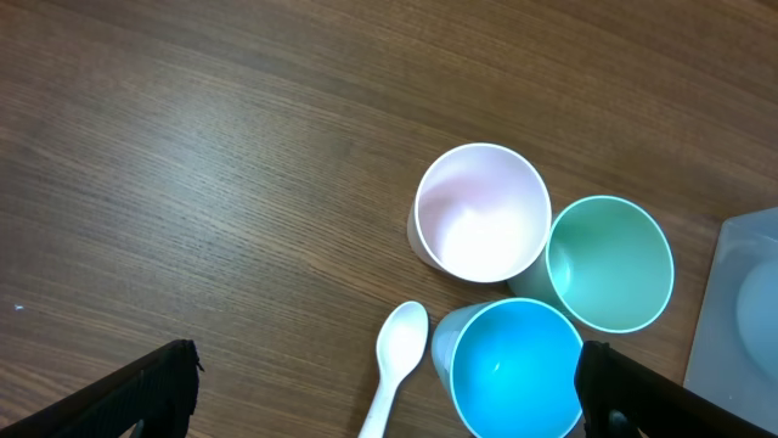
Prompt: Wedging a spacer between the pink cup at 479,218 and the green cup at 601,274, should it be placed just left or right of the pink cup at 479,218 in the image?
Response: right

Prompt: Annotating this image, I draw a line starting at the gripper and ending at the green cup at 601,274. Does it head left or right?
Response: right

Prompt: If this image were spun half a turn, would the gripper appear right of the pink cup at 479,218?
Response: yes

